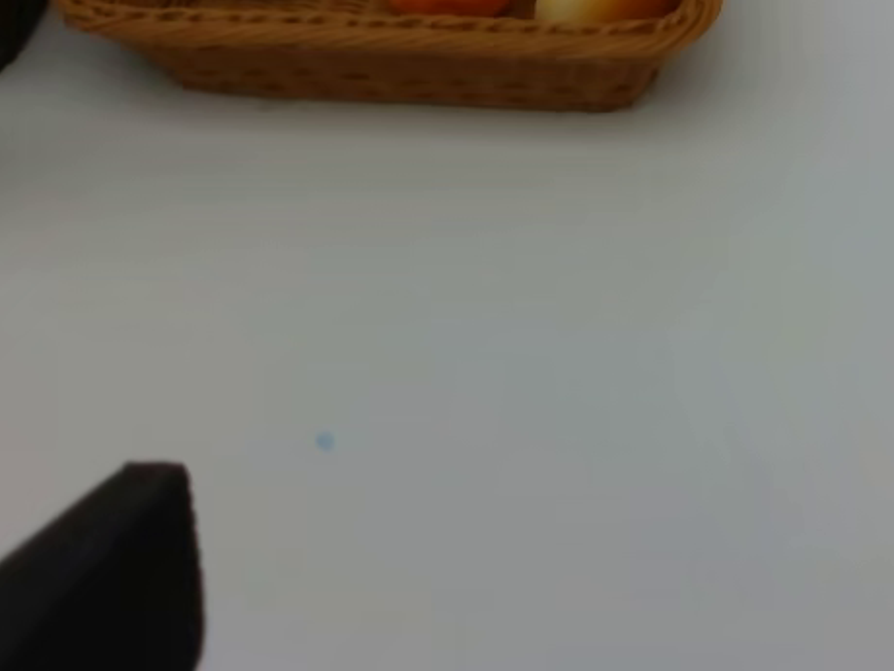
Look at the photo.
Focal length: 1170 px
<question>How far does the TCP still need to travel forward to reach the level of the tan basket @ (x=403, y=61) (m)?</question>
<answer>0.405 metres</answer>
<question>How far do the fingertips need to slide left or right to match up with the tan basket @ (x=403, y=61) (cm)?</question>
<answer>Left 6.9 centimetres</answer>
